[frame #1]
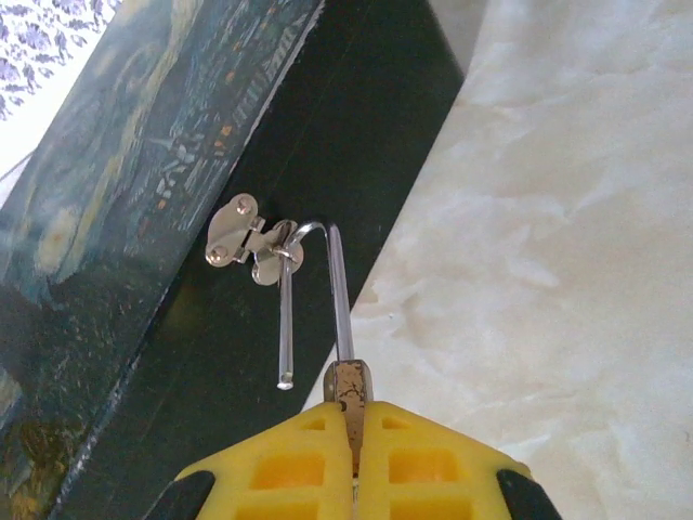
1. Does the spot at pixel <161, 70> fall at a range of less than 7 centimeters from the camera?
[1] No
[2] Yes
[1]
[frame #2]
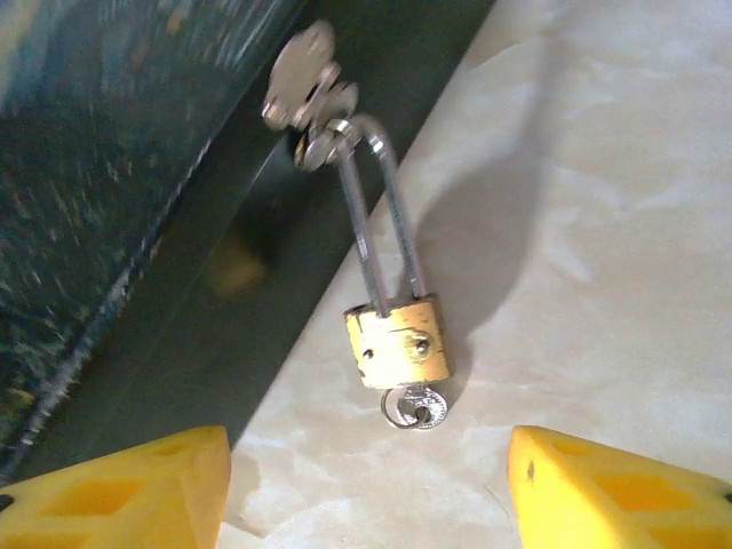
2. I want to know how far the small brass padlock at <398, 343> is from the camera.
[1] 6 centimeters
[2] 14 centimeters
[2]
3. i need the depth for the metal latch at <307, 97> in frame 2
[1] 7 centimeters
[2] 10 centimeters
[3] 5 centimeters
[2]
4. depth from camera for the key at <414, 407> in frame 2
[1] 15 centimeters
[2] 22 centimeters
[1]
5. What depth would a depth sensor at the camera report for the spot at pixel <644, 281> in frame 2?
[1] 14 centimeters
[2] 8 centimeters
[1]
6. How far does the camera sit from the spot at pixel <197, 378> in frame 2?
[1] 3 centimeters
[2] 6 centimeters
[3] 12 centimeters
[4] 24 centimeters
[3]
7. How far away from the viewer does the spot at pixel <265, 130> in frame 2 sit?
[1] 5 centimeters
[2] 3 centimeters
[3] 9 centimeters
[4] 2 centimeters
[3]
